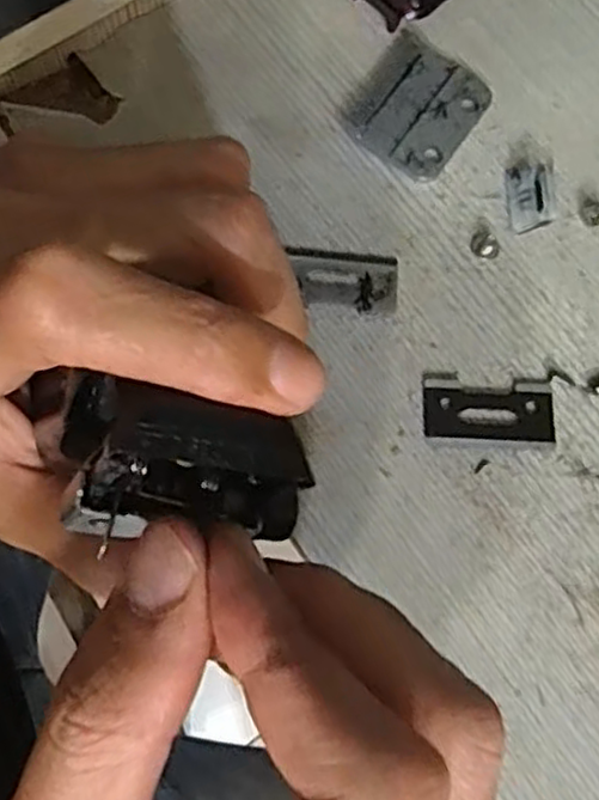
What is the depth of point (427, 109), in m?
0.278
